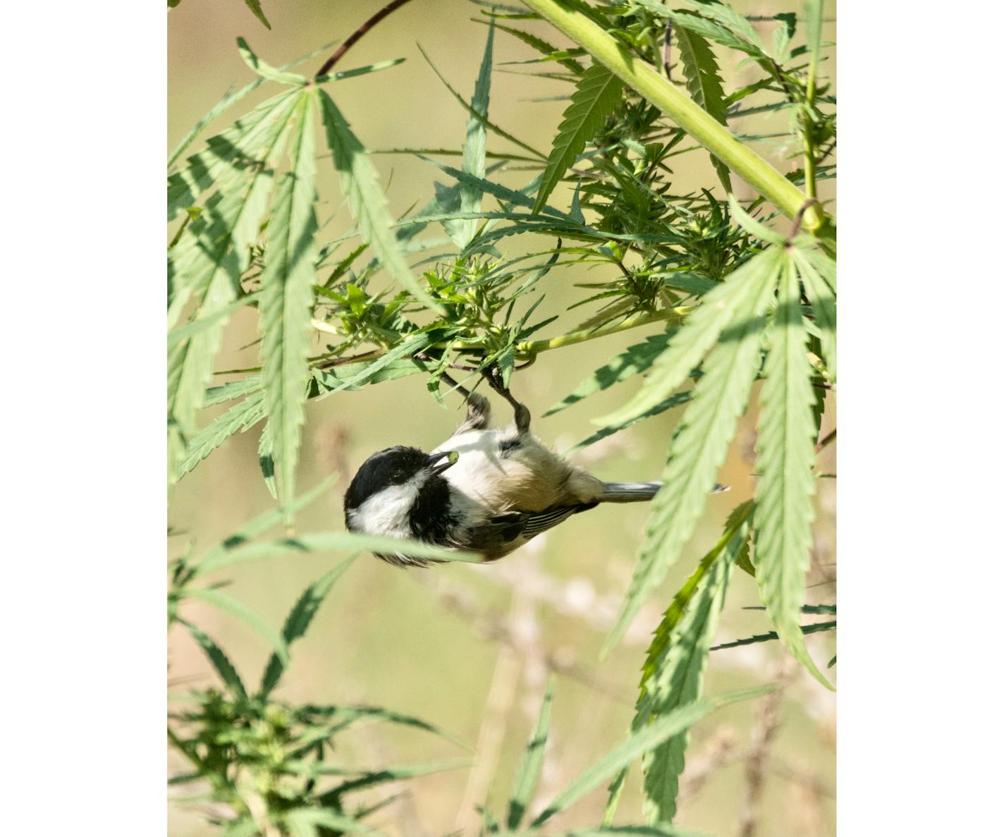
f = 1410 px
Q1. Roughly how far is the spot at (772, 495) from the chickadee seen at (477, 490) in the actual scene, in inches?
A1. Around 8.0 inches, point to point.

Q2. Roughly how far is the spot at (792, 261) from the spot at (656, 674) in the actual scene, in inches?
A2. Around 3.5 inches, point to point.

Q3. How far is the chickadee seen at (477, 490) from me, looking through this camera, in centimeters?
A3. Around 46.1 centimeters.

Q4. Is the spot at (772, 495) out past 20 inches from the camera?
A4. No.

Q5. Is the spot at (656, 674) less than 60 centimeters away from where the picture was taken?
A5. Yes.

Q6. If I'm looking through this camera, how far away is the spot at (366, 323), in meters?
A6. Looks like 0.338 meters.

